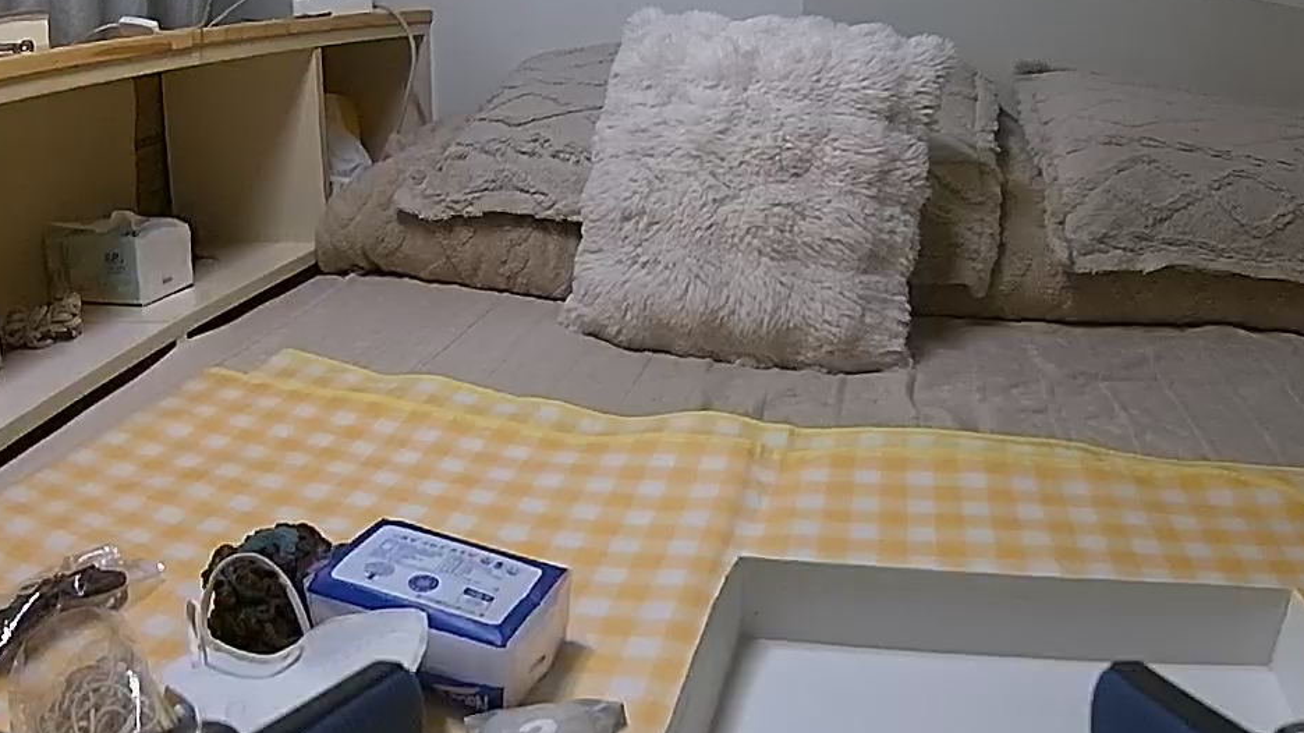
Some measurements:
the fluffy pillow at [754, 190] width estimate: 34.4 cm.
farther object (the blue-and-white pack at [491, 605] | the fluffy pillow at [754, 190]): The fluffy pillow.
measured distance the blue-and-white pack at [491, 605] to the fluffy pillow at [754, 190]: 59.3 cm.
